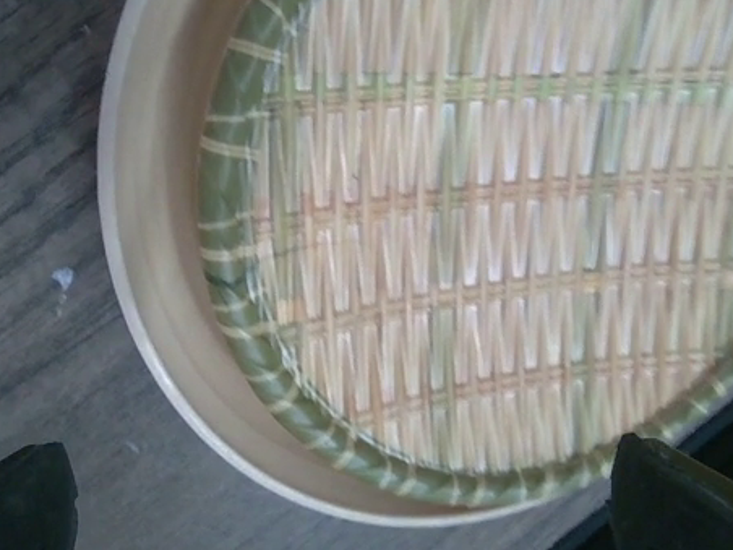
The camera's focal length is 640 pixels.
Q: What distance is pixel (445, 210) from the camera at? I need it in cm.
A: I'd estimate 16.8 cm.
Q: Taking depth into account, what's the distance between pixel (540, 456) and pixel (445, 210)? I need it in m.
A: Roughly 0.081 m in a straight line.
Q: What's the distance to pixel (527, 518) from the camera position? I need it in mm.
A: 243 mm.
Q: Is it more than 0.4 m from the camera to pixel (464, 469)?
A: no
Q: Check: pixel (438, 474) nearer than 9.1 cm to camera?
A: no
